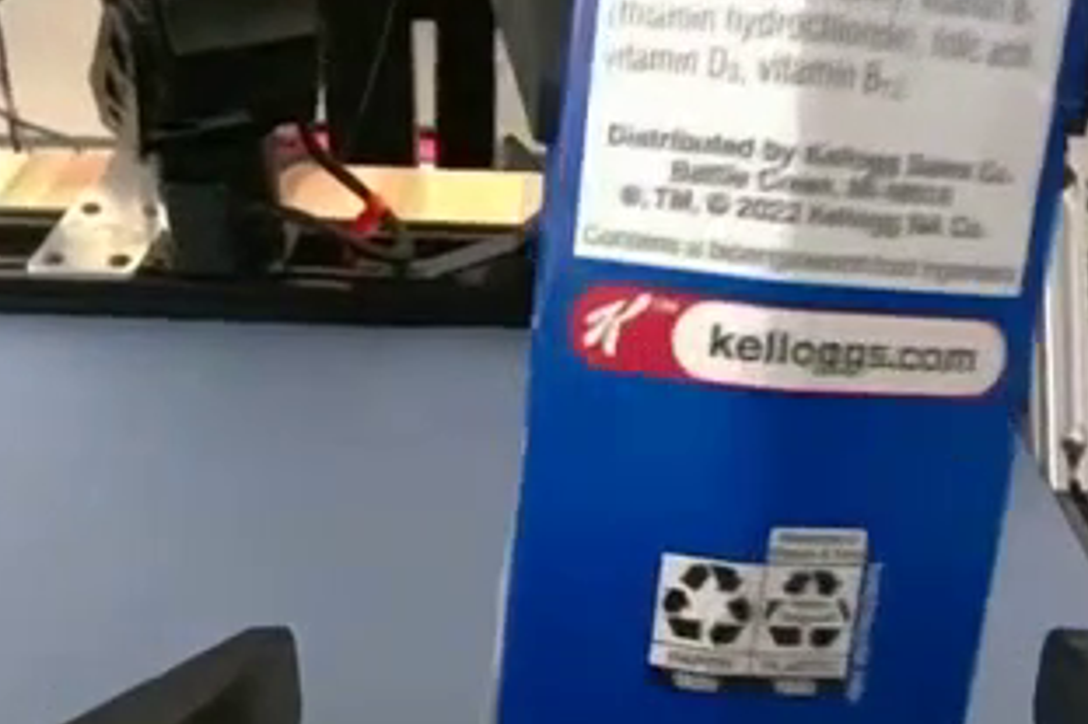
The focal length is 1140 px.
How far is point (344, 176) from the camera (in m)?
0.567
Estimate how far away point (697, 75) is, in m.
0.086
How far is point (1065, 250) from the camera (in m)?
0.475
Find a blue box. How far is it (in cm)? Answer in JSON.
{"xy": [827, 19], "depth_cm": 8.5}
